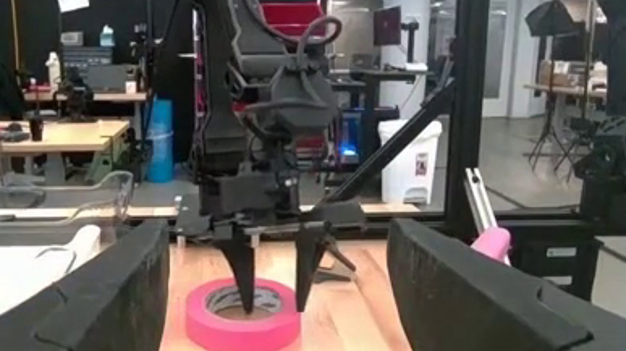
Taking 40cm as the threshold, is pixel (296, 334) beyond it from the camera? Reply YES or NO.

YES

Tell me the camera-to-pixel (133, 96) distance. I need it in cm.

345.6

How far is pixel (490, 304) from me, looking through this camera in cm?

7.6

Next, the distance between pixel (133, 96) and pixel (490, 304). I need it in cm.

365.1

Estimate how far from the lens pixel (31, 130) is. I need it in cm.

236.6

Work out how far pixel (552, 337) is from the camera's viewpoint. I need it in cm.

6.6

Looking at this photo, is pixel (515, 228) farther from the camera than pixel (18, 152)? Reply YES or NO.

NO

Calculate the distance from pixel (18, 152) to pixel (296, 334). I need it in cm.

202.6

